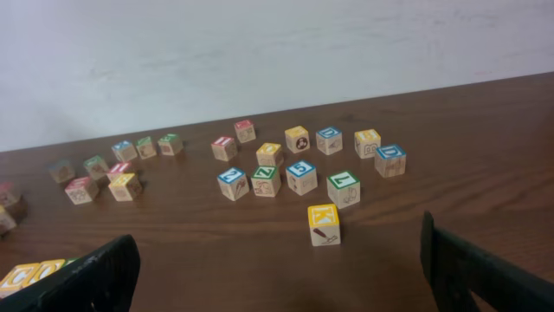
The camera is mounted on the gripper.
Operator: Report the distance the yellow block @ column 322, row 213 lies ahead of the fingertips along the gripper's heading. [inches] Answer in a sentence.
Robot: Measured along the approach axis, the fingertips are short of the yellow block @ column 322, row 213 by 6.8 in.
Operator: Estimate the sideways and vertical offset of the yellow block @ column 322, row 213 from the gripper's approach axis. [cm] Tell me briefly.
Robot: You'd move 5.0 cm right and 10.9 cm down.
